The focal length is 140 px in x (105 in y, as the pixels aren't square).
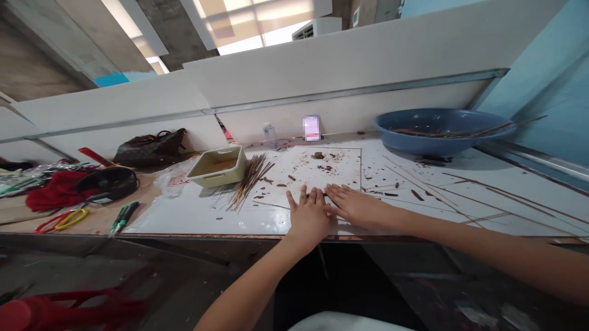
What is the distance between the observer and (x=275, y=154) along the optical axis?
73.3 centimetres

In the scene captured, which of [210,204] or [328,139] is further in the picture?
[328,139]

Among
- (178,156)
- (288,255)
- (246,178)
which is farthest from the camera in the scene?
(178,156)

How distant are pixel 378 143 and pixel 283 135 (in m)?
0.50

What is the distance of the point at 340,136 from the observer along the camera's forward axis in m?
0.82

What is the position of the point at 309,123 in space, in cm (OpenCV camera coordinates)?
(9.3, -29.0, 74.3)

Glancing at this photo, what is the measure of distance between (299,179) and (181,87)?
0.80 m

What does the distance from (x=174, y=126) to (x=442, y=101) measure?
1.40 meters

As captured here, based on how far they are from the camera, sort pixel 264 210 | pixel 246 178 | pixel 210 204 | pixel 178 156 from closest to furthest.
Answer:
1. pixel 264 210
2. pixel 210 204
3. pixel 246 178
4. pixel 178 156

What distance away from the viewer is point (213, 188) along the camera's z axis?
1.867ft

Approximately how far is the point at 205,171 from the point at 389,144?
842mm

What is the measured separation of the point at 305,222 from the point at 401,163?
47.6 centimetres

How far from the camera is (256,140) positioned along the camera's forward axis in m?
0.94

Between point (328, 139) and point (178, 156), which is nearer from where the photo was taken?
point (328, 139)

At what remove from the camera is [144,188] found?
2.264 ft

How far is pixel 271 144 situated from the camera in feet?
2.53

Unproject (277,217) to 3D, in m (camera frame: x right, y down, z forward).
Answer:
(-0.038, 0.191, 0.393)

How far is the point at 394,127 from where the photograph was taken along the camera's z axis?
67.8cm

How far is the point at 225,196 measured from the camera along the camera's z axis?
505 mm

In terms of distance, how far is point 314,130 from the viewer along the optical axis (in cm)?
75.8

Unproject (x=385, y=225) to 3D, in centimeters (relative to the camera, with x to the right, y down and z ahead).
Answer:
(17.8, 15.2, 26.7)

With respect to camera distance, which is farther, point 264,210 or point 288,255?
point 264,210

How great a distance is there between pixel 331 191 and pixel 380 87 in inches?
23.77
